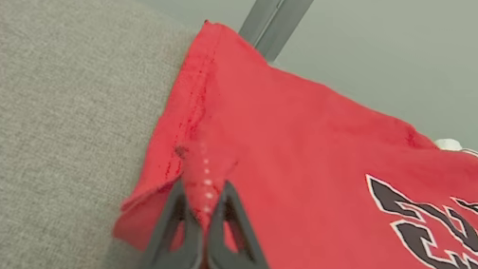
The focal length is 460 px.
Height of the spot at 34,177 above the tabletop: 0.0 in.
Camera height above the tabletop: 6.0 in.
